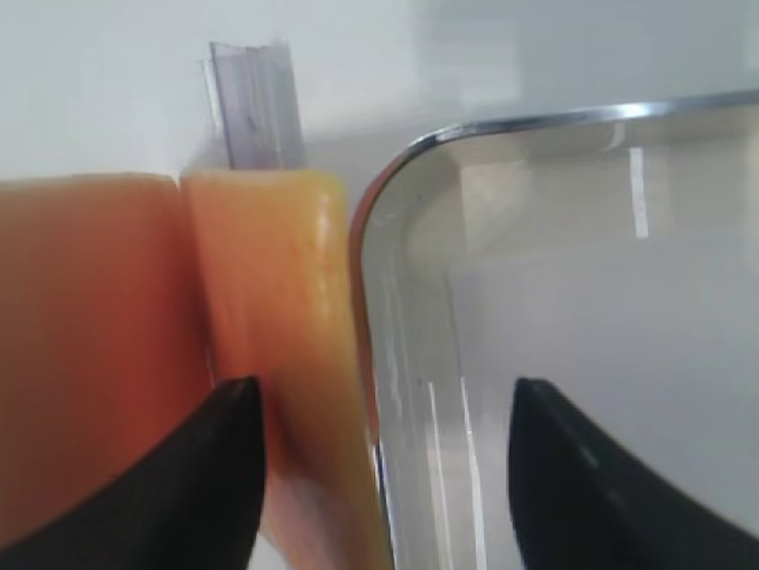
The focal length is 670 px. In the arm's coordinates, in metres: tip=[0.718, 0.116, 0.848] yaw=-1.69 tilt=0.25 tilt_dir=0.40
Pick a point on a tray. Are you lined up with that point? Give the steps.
Tray: pixel (553, 293)
Spot straight below the gripper: (387, 405)
Error right in the image ≈ 0.037 m
Error up in the image ≈ 0.008 m
Image right, in the arm's axes = (cos(yaw), sin(yaw)) = (cos(-1.69), sin(-1.69)) = (-0.119, -0.993)
Image up, in the arm's axes = (-sin(yaw), cos(yaw)) = (0.993, -0.119)
Move = error right × image right + error up × image up = 0.037 × (-0.119, -0.993) + 0.008 × (0.993, -0.119) = (0.004, -0.038) m
Target = tip + move = (0.718, 0.116) + (0.004, -0.038) = (0.722, 0.078) m
Distance to move = √(0.004² + (-0.038)²) = 0.038 m
Lined up (within 0.02 m)? 0.038 ≥ 0.02, so no
